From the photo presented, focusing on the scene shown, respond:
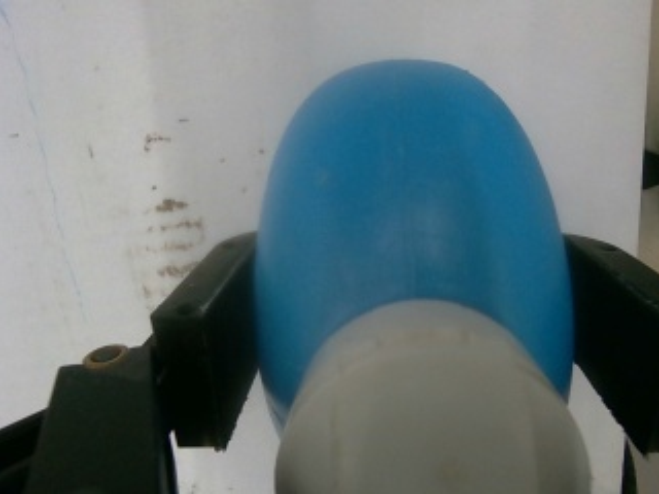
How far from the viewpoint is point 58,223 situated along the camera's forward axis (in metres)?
0.249

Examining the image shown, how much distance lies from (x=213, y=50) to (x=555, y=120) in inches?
6.63

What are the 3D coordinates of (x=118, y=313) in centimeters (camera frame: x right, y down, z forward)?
(-11.6, 3.7, 25.7)

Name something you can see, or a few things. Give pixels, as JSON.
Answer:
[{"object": "bottle", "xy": [410, 206]}]

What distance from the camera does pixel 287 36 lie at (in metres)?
0.214

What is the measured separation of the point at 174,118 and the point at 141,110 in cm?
1.7

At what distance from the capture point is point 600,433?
243 millimetres

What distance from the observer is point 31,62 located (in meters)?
0.231

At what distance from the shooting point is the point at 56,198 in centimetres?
24.6

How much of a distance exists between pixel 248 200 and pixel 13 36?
0.136 metres

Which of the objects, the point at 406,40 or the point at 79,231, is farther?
the point at 79,231

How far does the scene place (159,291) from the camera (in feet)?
0.824

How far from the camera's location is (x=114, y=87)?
229 millimetres

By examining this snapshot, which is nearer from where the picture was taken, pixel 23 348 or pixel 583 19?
pixel 583 19

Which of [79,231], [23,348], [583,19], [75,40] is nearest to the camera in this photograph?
[583,19]

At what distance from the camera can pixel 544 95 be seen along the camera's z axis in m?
0.206

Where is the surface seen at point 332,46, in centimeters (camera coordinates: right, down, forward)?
(0.2, -9.5, 21.2)

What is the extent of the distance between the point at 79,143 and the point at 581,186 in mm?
255
